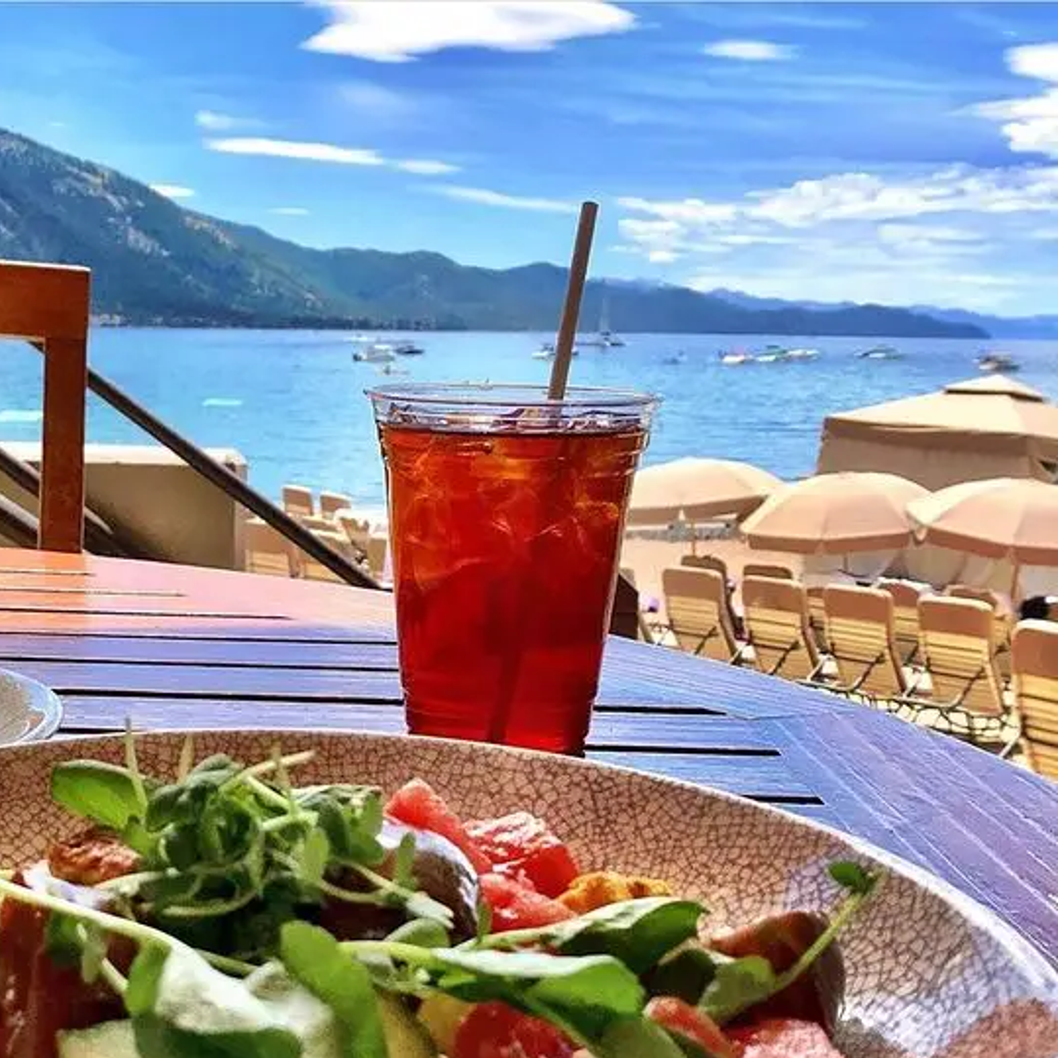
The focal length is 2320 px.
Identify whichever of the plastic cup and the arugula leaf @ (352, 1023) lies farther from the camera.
The plastic cup
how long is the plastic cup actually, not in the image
0.112 metres
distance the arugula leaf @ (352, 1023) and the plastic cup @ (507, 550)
0.318 metres
